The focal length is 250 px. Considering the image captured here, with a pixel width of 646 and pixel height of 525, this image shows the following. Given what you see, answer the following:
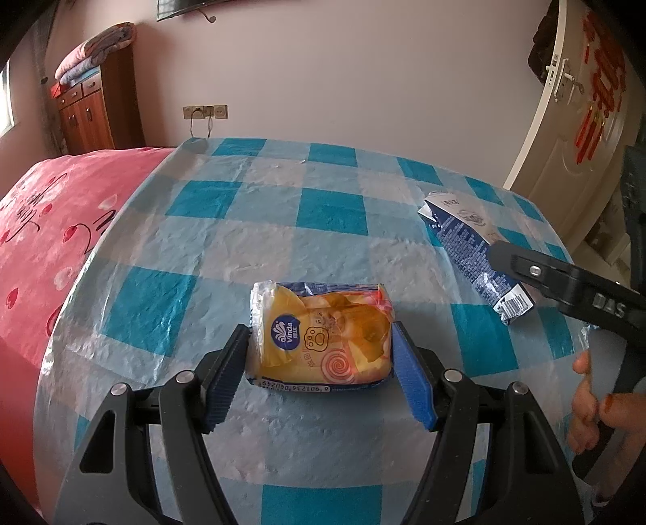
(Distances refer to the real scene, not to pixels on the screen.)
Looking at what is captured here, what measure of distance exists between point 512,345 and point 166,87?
6.164 ft

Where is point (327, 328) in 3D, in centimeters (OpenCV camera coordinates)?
(0.4, 3.0, 11.1)

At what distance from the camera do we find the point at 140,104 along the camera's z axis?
1.137 m

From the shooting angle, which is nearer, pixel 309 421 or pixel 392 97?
pixel 309 421

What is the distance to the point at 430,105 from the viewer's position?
3.172ft

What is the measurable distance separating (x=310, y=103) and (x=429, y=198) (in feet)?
3.919

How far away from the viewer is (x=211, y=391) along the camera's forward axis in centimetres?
6.7

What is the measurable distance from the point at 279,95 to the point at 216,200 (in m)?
1.223

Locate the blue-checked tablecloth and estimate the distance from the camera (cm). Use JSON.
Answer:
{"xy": [226, 246], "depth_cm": 16.1}

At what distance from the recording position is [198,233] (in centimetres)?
16.5

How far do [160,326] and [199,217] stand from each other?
9.4 cm

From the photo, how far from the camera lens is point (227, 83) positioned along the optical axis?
1.044 metres

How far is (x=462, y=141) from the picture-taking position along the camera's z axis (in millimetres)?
1059

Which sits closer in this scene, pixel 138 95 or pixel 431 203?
pixel 431 203

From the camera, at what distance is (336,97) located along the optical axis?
1.048 meters

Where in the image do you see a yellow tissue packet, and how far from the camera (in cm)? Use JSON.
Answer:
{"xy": [323, 339], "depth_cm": 10.7}

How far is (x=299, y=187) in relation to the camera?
0.708ft

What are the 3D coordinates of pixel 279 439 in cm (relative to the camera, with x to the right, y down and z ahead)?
(-1.8, 8.1, 9.2)

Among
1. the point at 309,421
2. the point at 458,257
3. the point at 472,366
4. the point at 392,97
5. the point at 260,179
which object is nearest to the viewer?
the point at 309,421
